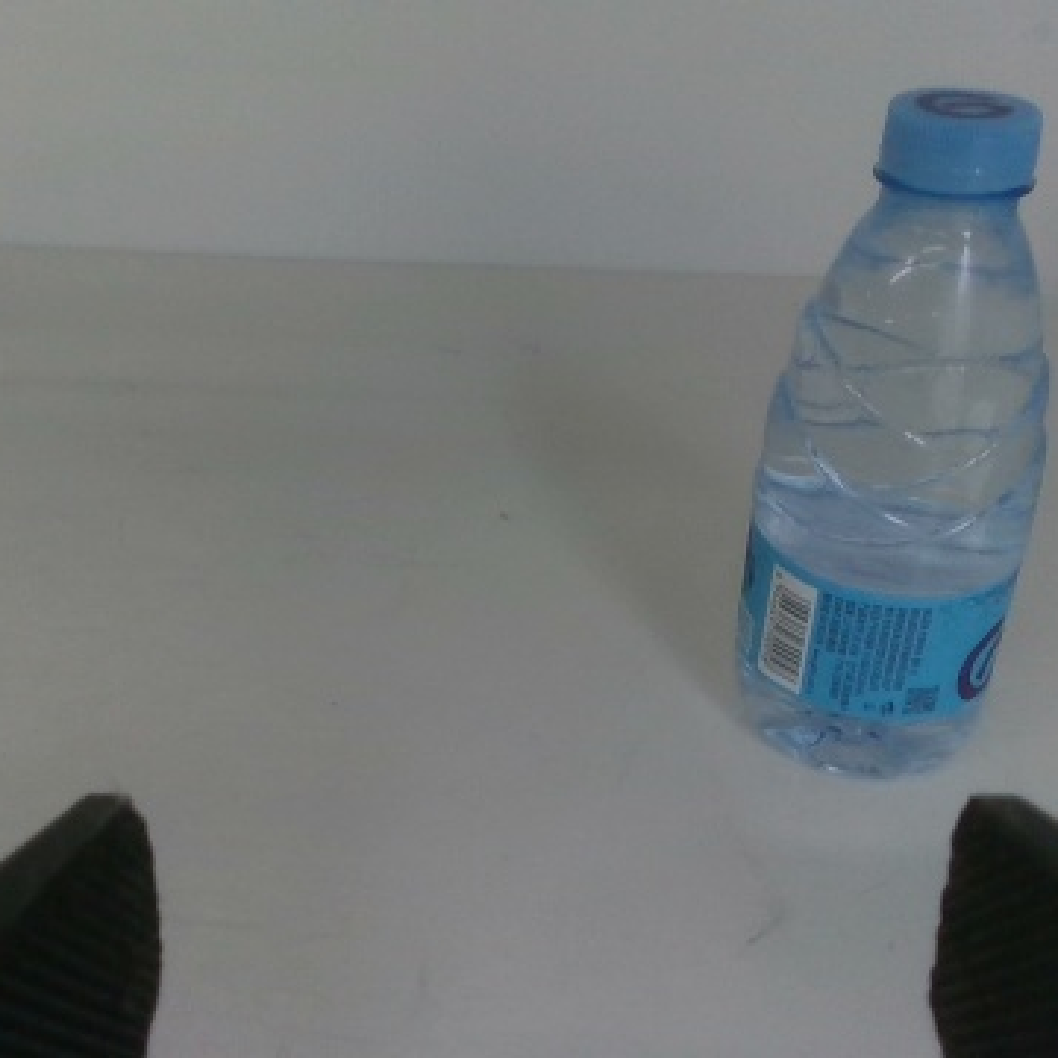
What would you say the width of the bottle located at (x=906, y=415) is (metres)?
0.061 metres.

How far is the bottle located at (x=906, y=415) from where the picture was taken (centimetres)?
29.1 centimetres.

